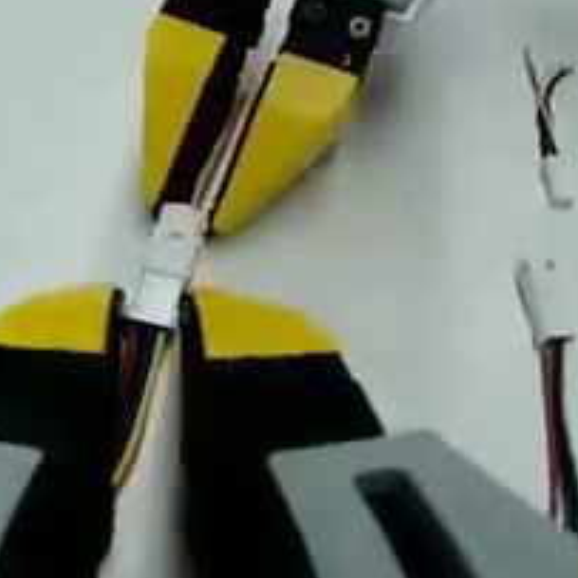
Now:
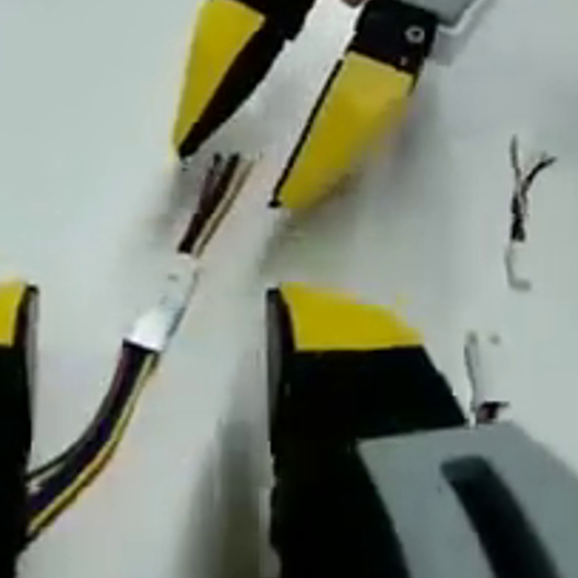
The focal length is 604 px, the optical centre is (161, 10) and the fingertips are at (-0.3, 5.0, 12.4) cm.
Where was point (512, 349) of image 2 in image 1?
[563, 273]
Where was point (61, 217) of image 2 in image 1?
[38, 187]
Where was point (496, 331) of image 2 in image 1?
[549, 256]
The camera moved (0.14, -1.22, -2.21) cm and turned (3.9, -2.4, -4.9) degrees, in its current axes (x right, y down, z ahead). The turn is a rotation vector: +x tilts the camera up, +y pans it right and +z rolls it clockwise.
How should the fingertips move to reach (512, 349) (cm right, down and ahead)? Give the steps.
Match in image 1: (563, 273)
Lens distortion: significant, but it mostly cancels in the depth
With the camera's turn undone = (563, 273) rotated by (-3.9, 2.4, 4.9) degrees = (588, 369)
Shift in x = 588 - 512 = 76 px
Pixels from centre = 588 - 161 = 427 px
Depth = (focal length · move right - pixels from centre · move ahead) / shift = (604 · 0.14 - 427 · (-2.21)) / 76 = (84.56 - (-943.67)) / 76 = 1028.23 / 76 = 13.5 cm
Right of the camera ≈ 10.4 cm
Down from the camera ≈ 10.0 cm
From the fingertips = (right, down, depth) - fingertips = (10.4, 10.0, 13.5) - (-0.3, 5.0, 12.4) = (10.7, 5.0, 1.1) cm
Between the fingers? no
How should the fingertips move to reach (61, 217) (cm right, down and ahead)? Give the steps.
Match in image 1: (38, 187)
Lens distortion: too large to triangulate
Estimated depth ≈ 18.5 cm
Right of the camera ≈ -3.2 cm
Down from the camera ≈ 6.7 cm
From the fingertips = (right, down, depth) - fingertips = (-3.2, 6.7, 18.5) - (-0.3, 5.0, 12.4) = (-2.9, 1.7, 6.1) cm
Between the fingers? no
